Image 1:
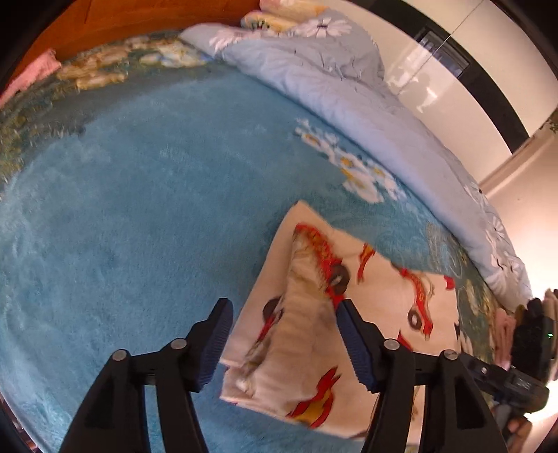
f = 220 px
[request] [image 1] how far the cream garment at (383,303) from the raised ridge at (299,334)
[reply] Estimated: 85 mm.
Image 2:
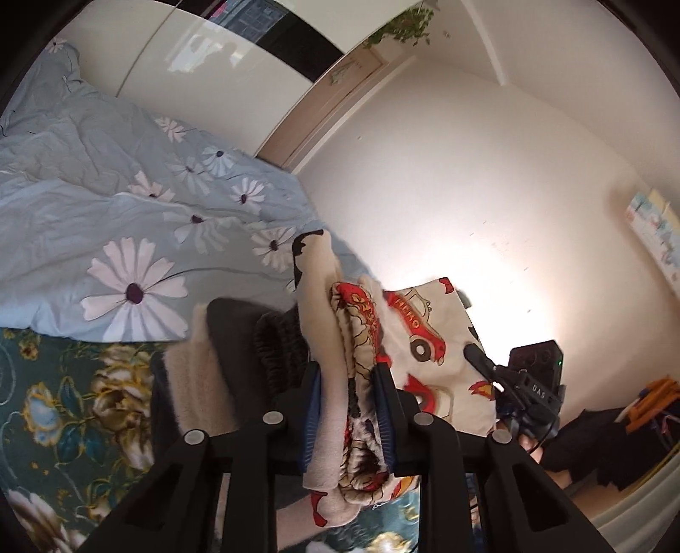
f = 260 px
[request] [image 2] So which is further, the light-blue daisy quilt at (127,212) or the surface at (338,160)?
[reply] I think the surface at (338,160).
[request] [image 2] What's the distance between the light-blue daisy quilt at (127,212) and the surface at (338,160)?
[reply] About 2448 mm, straight-line.
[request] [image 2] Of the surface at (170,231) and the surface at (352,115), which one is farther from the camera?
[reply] the surface at (352,115)
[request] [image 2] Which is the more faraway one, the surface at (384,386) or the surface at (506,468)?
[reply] The more distant is the surface at (384,386).
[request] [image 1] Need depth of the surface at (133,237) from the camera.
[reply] Its depth is about 124 mm.
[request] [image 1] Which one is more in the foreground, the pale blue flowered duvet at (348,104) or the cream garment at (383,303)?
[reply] The nearer one is the cream garment.
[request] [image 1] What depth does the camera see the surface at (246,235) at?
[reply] The surface at (246,235) sits about 166 mm away.
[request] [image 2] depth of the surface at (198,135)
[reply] Roughly 771 mm.
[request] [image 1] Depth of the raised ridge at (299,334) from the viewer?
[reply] Around 102 mm.
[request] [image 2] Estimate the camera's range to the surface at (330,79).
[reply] Somewhere near 2146 mm.
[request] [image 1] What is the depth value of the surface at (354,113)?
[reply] Depth: 320 mm.
